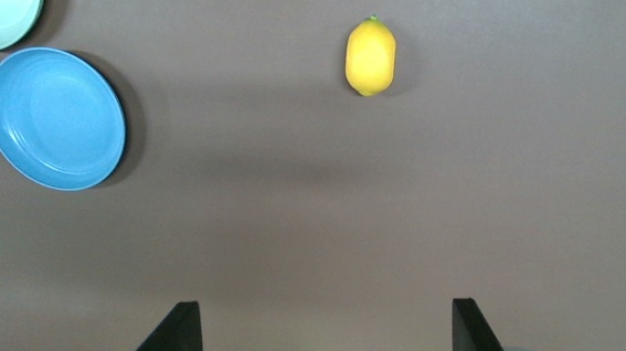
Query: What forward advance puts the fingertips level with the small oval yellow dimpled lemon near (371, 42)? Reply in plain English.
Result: The along-axis distance from the fingertips to the small oval yellow dimpled lemon near (371, 42) works out to 32.3 cm.
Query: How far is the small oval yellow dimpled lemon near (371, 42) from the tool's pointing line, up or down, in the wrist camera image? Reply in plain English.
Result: Relative to where the jaws point in the wrist view, the small oval yellow dimpled lemon near (371, 42) is 14.1 cm up.
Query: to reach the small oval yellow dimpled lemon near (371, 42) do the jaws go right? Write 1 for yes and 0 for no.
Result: 1
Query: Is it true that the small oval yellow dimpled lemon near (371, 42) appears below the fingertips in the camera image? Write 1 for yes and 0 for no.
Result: 0.
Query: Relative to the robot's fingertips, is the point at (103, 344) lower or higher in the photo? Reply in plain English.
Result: The point at (103, 344) is lower in the photo.
